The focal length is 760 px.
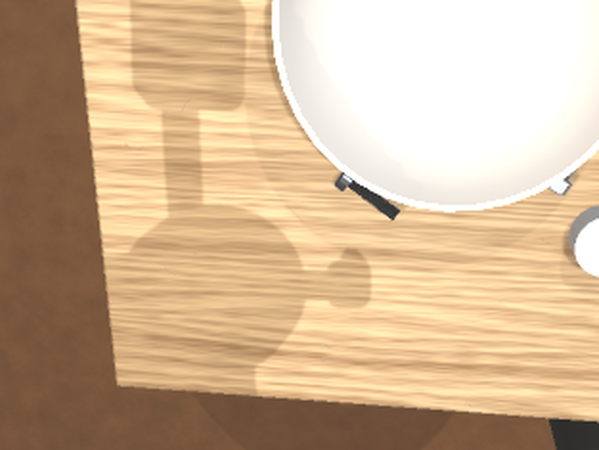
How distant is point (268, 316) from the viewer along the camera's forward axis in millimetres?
472

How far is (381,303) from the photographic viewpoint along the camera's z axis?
45.7cm

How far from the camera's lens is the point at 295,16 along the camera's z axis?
372 millimetres

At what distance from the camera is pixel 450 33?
1.305 ft

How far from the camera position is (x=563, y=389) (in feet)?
1.496

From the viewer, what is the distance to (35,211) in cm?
140.8

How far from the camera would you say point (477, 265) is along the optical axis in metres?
0.439

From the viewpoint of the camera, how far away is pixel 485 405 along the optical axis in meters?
0.468
